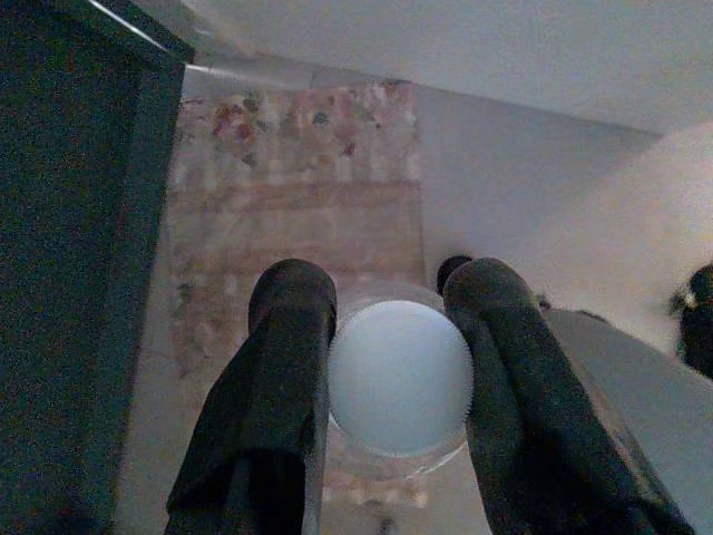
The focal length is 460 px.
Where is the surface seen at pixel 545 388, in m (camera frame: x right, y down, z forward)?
(0.025, 0.017, 0.062)

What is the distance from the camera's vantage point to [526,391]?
0.205 feet

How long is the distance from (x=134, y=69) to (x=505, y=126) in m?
0.491

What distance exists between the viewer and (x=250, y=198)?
658 mm

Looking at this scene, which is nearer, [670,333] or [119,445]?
[670,333]

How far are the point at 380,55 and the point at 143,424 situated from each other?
0.665 m

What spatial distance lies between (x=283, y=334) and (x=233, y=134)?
2.072ft

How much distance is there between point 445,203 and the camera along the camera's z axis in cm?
62.3

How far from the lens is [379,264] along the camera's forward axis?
647 mm

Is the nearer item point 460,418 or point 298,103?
point 460,418

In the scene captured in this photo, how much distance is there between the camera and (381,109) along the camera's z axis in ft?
2.023

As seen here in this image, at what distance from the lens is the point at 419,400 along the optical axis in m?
0.081

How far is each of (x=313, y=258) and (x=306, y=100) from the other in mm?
220

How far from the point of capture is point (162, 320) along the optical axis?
70.1cm

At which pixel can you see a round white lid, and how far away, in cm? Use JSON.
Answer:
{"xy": [397, 379], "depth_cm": 8.3}

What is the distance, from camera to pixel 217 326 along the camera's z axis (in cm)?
69.1

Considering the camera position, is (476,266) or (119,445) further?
(119,445)

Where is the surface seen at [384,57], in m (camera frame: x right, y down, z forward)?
(0.026, -0.241, 0.521)
